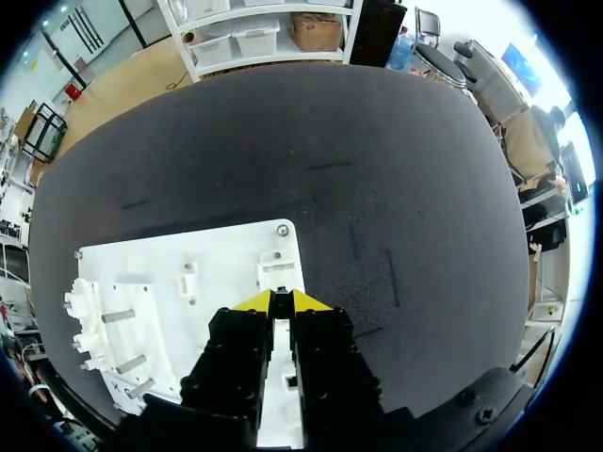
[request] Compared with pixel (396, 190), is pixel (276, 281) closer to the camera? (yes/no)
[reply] Yes.
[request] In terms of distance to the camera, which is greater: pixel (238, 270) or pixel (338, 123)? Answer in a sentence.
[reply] Of the pair pixel (238, 270) and pixel (338, 123), the one farther out is pixel (338, 123).
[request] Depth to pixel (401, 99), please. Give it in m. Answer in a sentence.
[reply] The scene depth at pixel (401, 99) is 0.212 m.
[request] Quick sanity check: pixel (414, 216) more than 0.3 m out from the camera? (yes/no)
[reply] No.
